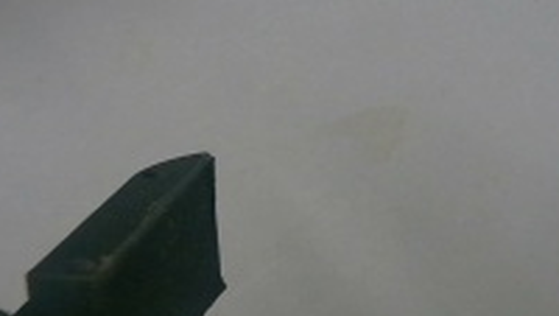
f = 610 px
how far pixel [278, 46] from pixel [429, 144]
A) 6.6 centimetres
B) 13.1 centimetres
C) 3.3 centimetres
A
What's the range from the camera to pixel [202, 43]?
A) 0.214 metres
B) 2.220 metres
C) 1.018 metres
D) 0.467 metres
A
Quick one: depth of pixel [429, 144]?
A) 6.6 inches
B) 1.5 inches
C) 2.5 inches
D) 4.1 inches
A
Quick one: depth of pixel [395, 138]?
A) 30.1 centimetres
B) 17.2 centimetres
B
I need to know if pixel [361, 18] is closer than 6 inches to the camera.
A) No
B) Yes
A
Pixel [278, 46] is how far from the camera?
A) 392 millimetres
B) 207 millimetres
B
